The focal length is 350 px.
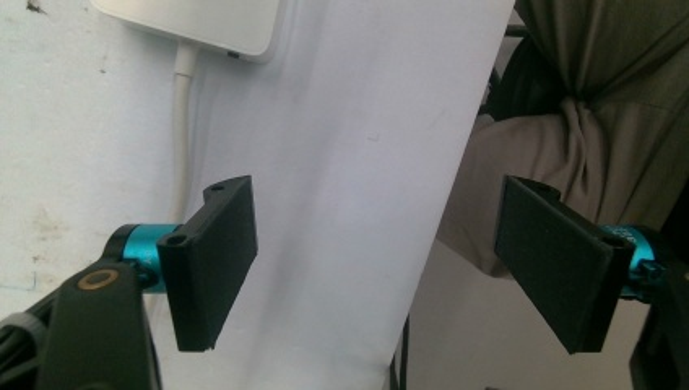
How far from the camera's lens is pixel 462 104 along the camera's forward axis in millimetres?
224

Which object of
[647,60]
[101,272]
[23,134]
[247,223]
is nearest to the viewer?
[101,272]

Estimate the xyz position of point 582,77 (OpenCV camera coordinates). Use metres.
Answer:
(0.282, -0.140, 0.415)

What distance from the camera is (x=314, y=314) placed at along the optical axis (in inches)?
9.70

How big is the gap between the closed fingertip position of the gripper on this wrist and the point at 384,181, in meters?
0.120

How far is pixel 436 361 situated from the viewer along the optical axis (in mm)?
1108

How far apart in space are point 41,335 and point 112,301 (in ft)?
0.049

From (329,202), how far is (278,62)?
0.296 ft

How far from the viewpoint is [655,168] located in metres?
0.376

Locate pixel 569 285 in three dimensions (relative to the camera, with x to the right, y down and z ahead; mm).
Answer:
(51, 20, 79)

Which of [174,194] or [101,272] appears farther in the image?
[174,194]

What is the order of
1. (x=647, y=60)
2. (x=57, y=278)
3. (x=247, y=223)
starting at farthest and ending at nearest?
(x=647, y=60), (x=57, y=278), (x=247, y=223)

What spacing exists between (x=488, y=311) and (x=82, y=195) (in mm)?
1122

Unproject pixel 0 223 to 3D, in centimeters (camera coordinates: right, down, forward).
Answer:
(-20.6, 1.7, 21.0)

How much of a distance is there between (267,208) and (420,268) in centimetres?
11.3

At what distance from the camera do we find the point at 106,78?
7.79 inches

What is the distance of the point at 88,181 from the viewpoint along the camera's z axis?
0.210 m

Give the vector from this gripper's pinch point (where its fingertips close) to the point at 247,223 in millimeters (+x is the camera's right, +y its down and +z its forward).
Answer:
(-41, 7, 3)

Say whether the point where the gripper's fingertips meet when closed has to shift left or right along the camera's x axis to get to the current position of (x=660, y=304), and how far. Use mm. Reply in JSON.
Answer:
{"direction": "right", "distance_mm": 53}

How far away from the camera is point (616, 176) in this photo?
382 millimetres

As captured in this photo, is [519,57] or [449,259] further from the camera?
[449,259]

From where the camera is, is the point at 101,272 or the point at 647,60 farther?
the point at 647,60

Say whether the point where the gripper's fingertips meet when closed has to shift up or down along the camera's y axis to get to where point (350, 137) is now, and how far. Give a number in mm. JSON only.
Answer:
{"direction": "up", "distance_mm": 38}

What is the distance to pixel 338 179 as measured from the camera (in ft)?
0.744

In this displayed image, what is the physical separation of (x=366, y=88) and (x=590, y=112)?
35.1 centimetres

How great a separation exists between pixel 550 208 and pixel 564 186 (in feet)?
1.133

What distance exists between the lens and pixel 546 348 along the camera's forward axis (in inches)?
45.25
